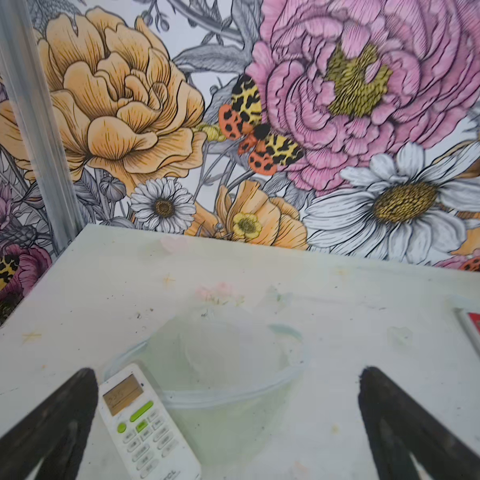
In which direction and by how much should the end effector translate sideways to align with the white remote at <142, 419> (centimeters)? A rough figure will do. Answer in a sentence.
=> That's 10 cm to the left.
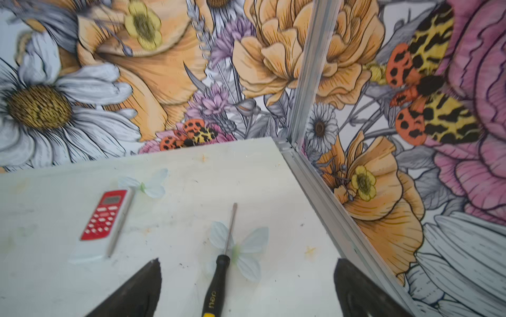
In which direction and by how much should the end effector translate sideways to align with the screwdriver at <219, 276> (centimeters)? A rough figure will do. Answer in a sentence.
=> That's 4 cm to the left.
